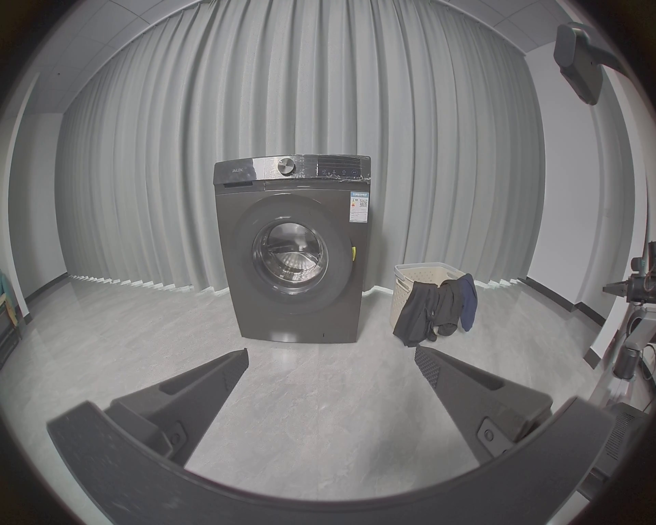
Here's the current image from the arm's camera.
How far away does the spot at pixel (x=163, y=264) sit from the point where this was shot? Answer in centimeters.
121.4 centimeters

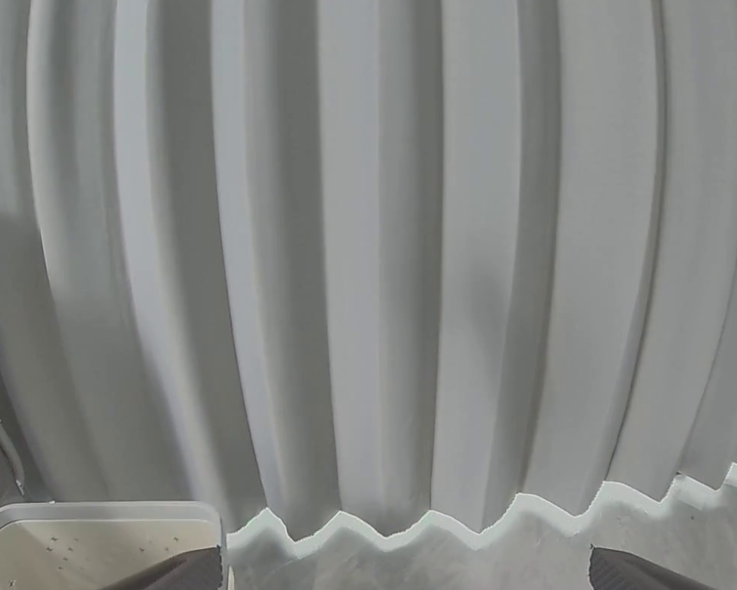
How far away does the spot at pixel (x=303, y=327) sit from the point where this was shot? Answer in centimeters.
69.3 centimeters

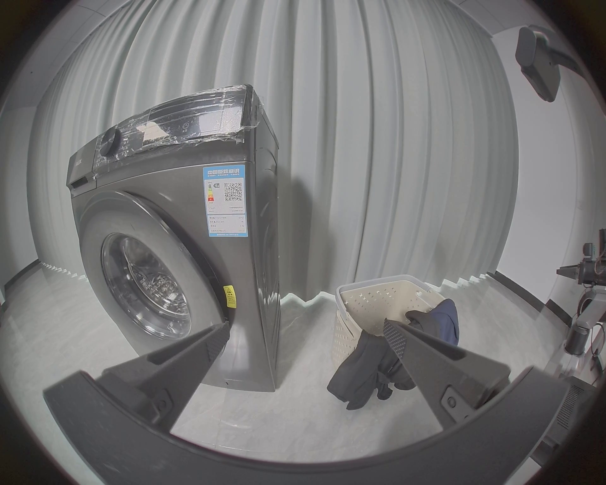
How far away does the spot at pixel (x=282, y=265) sit from the point where this was shot? Answer in centimeters.
89.1 centimeters

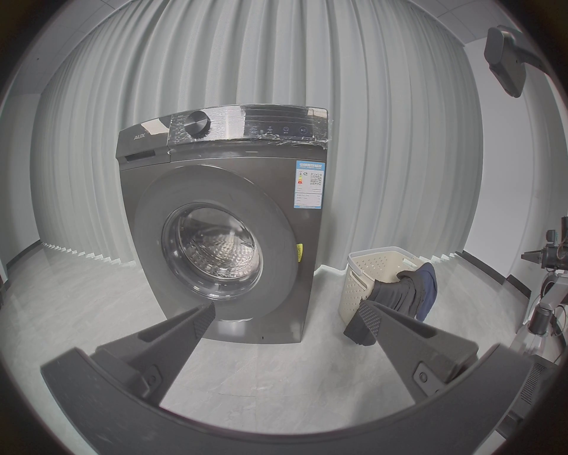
How far away does the spot at pixel (x=361, y=329) sit from the point where this was shot? Answer in centimeters.
49.2 centimeters

